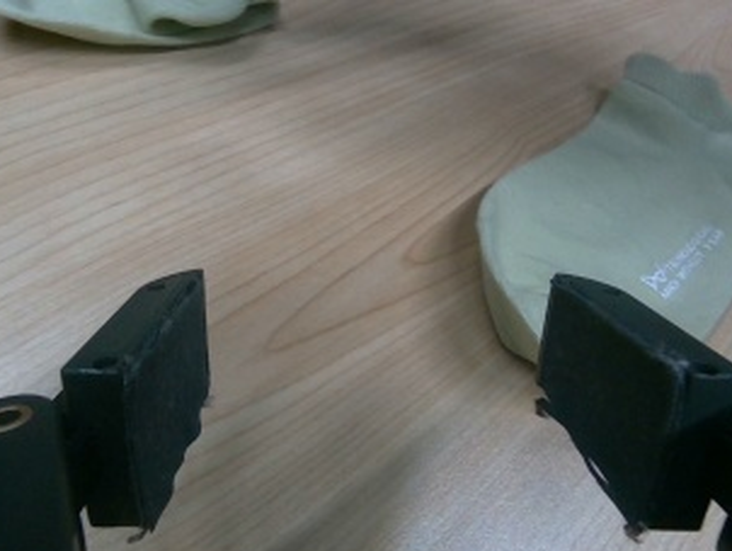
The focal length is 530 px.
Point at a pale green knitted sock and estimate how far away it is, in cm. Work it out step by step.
Position in the image: (650, 209)
Opposite edges: (554, 153), (713, 323)
Size in pixels = sqrt((713 - 554)**2 + (323 - 153)**2) = 233 px
Actual size ~ 7.8 cm
Depth = focal length * actual size / size in pixels = 530 * 7.8 / 233 = 17.7 cm
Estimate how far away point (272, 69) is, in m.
0.19
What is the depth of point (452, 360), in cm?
13.9
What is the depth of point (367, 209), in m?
0.16
